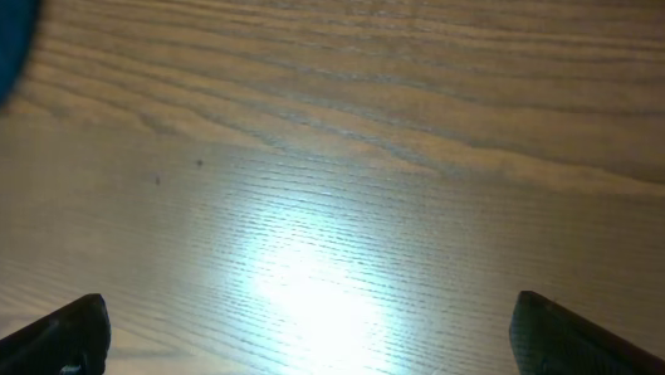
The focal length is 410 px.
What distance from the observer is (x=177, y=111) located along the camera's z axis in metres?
0.278

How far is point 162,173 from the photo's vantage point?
0.293 m

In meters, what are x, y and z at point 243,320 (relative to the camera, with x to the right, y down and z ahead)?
(-0.069, 0.102, 0.313)

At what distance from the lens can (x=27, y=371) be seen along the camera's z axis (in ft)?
0.221

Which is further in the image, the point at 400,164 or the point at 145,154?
the point at 145,154

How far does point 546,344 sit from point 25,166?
1.223 ft

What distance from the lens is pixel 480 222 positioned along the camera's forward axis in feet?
0.861

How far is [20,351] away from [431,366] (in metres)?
0.277

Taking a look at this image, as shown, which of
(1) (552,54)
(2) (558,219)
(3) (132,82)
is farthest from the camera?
(3) (132,82)

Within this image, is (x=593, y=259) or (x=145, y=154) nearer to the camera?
(x=593, y=259)

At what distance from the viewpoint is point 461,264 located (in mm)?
272

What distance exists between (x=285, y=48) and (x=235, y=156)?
8.0 centimetres

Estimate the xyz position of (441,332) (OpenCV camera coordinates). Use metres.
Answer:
(0.074, 0.099, 0.287)

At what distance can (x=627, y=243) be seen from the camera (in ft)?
0.823

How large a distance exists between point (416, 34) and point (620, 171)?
5.51 inches

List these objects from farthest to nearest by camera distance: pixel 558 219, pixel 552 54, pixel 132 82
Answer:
pixel 132 82 → pixel 558 219 → pixel 552 54

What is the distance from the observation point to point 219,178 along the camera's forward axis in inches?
11.24

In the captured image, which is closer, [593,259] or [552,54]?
[552,54]

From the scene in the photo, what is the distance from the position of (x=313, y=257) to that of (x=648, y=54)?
0.226m

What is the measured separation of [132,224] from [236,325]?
0.113 meters

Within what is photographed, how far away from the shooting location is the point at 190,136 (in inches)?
11.07

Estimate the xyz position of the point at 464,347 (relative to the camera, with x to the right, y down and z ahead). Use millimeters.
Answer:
(90, 109, 287)

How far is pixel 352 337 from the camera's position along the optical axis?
0.300 metres
